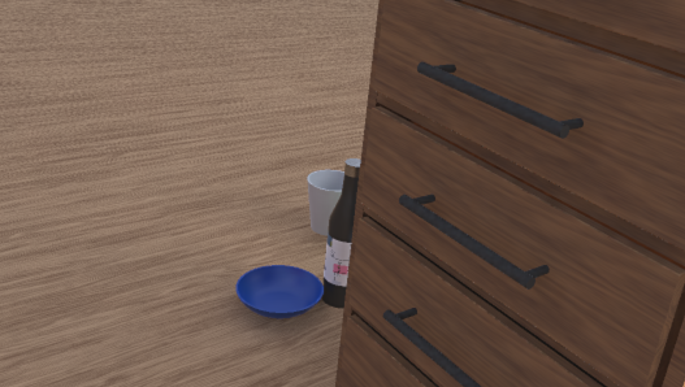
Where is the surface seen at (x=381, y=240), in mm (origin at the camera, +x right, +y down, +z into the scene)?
(43, 52, 822)

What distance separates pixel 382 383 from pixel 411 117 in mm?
317

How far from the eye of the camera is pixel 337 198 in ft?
4.313

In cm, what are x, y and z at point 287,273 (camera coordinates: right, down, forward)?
(-8.5, 12.5, 119.3)

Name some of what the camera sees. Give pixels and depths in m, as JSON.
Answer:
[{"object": "bowl", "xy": [280, 291], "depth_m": 1.177}]

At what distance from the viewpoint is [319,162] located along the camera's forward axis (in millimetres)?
1654

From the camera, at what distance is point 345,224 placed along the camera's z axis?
3.597ft

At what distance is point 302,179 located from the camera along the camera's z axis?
1.566 meters

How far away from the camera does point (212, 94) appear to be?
2002 millimetres

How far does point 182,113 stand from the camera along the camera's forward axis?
1.849 metres

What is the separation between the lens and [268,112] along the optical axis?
1.917 metres

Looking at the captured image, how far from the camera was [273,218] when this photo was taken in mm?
1400
